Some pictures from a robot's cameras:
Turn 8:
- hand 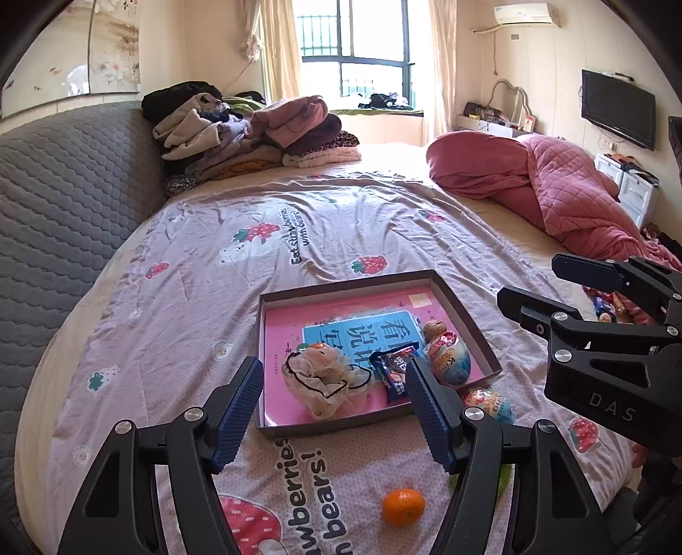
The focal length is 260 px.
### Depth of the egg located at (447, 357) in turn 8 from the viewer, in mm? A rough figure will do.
Roughly 272 millimeters from the viewpoint.

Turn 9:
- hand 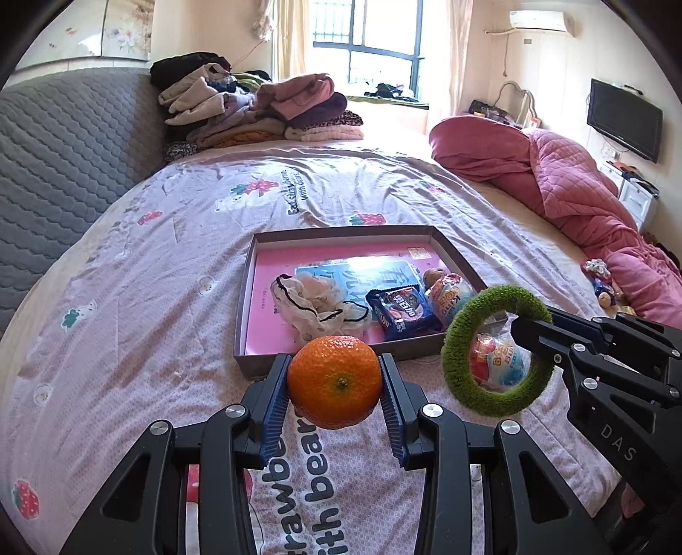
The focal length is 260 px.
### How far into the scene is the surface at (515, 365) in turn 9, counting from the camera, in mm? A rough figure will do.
Roughly 196 millimeters.

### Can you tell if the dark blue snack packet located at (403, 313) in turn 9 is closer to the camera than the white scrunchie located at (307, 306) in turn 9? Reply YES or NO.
NO

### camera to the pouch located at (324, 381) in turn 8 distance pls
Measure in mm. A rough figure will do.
Somewhere near 269 millimeters.

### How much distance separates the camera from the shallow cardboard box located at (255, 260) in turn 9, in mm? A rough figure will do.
372 millimeters.

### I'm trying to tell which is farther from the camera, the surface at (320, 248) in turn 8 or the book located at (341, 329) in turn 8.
I think the surface at (320, 248) in turn 8.

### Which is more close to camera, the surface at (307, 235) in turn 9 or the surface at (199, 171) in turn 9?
The surface at (307, 235) in turn 9, by the look of it.

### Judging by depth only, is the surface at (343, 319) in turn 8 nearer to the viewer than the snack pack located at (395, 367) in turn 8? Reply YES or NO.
NO

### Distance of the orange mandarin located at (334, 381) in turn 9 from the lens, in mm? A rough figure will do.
I'd say 93 millimeters.

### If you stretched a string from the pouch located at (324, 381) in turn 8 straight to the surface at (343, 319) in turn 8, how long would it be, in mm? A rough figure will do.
Just about 142 millimeters.

